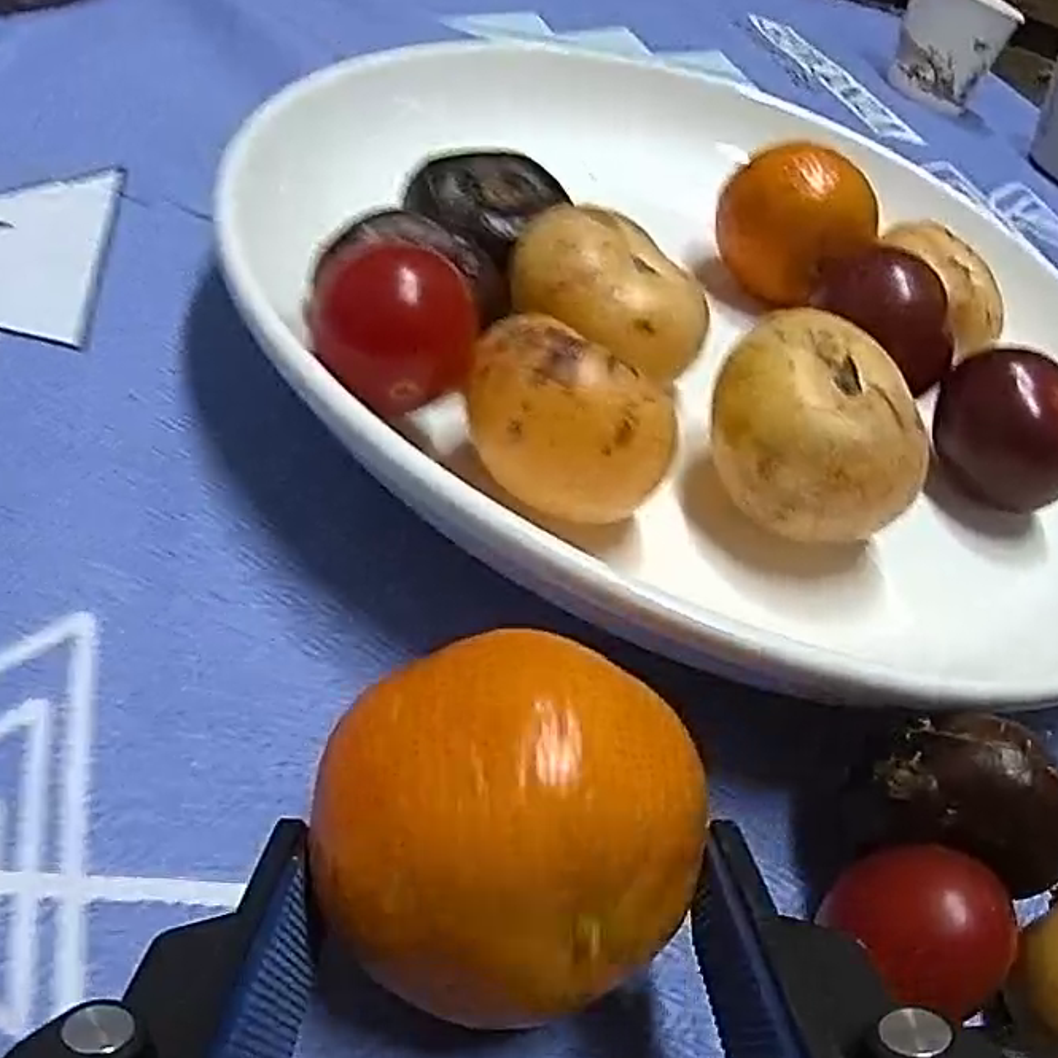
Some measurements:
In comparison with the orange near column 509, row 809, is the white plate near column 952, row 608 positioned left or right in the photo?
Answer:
right
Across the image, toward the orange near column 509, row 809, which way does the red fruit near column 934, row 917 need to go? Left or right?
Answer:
left
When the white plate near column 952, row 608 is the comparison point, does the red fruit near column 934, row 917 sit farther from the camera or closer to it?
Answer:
closer
